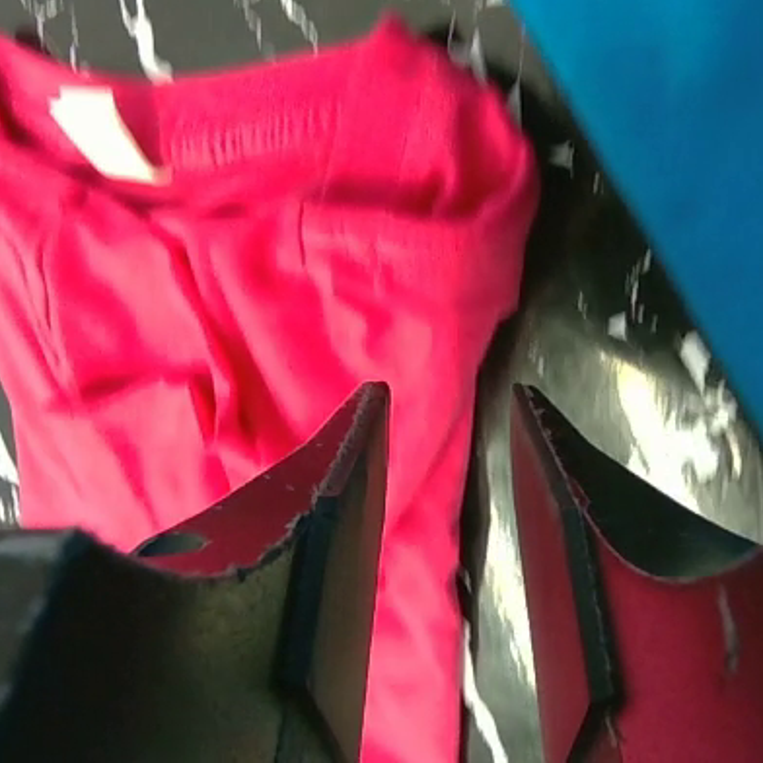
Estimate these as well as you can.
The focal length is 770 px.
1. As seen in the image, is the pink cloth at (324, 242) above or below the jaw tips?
Above
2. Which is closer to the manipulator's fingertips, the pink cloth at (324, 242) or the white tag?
The pink cloth
